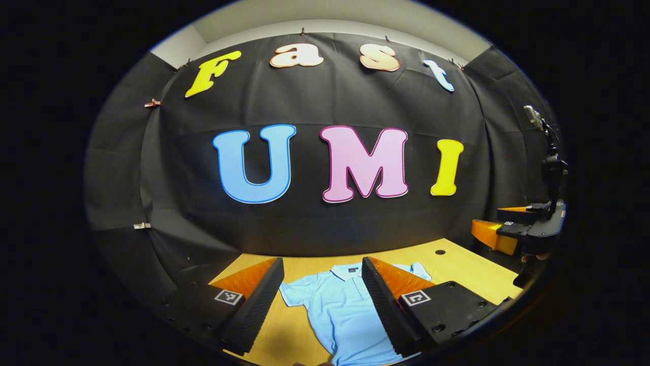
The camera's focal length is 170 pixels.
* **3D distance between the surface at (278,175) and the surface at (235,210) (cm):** 23.8
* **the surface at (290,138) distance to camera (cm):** 54.9
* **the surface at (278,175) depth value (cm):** 55.6
